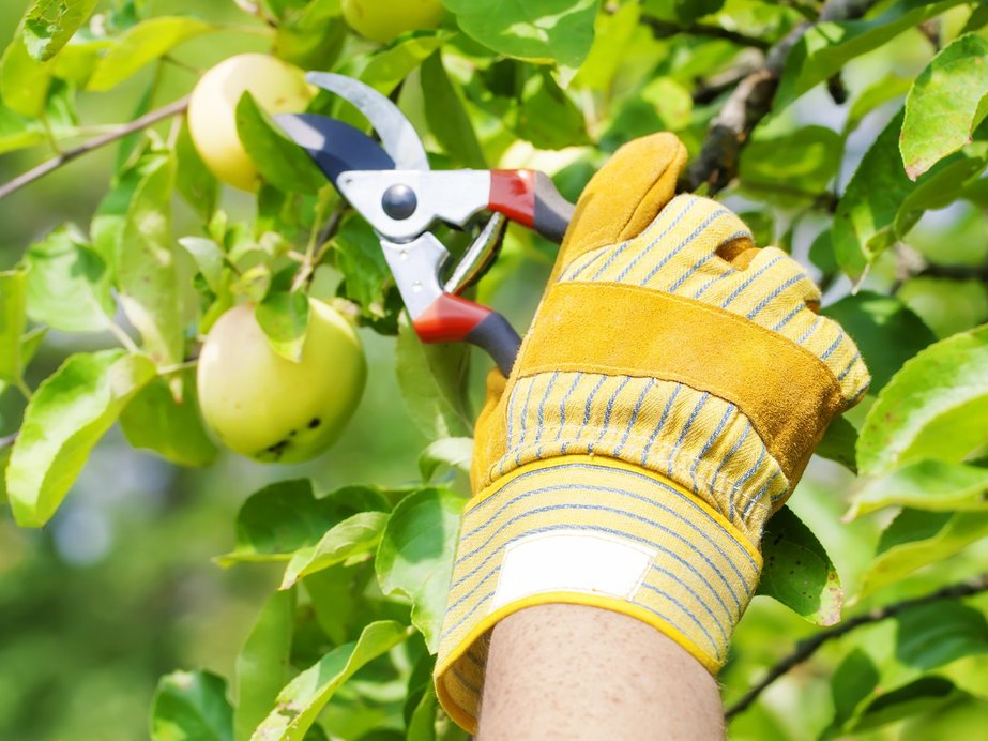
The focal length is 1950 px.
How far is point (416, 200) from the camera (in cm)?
78.8
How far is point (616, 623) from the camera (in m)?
0.669
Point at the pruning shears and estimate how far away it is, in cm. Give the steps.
Position in the image: (425, 203)
Edge pixels: (307, 75), (520, 343)
Size in the image = sqrt((520 - 307)^2 + (343 - 75)^2) = 342 px
Real size ≈ 13.8 cm
Depth = focal length * real size / size in the image = 1950 * 13.8 / 342 = 78.7 cm
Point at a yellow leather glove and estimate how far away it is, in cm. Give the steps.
Position in the image: (644, 422)
Edge pixels: (470, 726), (732, 216)
Size in the image = sqrt((732 - 470)^2 + (726 - 216)^2) = 573 px
Real size ≈ 20.7 cm
Depth = focal length * real size / size in the image = 1950 * 20.7 / 573 = 70.4 cm
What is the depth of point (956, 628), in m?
0.916
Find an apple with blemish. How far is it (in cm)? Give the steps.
Position in the image: (280, 384)
Edge pixels: (198, 396), (365, 374)
Size in the image = sqrt((365 - 198)^2 + (396 - 374)^2) = 168 px
Real size ≈ 7.4 cm
Depth = focal length * real size / size in the image = 1950 * 7.4 / 168 = 85.9 cm
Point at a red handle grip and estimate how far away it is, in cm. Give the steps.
Position in the image: (531, 201)
Edge pixels: (490, 177), (566, 224)
Size in the image = sqrt((566 - 490)^2 + (224 - 177)^2) = 89 px
Real size ≈ 3.6 cm
Depth = focal length * real size / size in the image = 1950 * 3.6 / 89 = 78.9 cm
